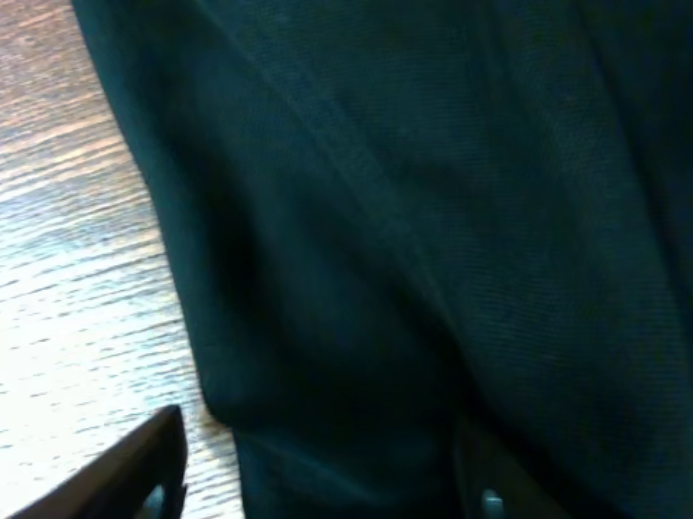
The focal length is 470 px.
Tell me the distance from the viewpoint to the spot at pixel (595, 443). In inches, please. 3.7 inches.
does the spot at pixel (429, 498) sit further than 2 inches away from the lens Yes
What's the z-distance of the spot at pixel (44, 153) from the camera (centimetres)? It's about 10.3 centimetres away.
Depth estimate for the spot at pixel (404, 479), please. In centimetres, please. The depth is 9.7 centimetres.
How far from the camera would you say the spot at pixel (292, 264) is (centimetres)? 9.6 centimetres.
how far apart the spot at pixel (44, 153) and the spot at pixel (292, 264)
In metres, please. It's about 0.063 metres.
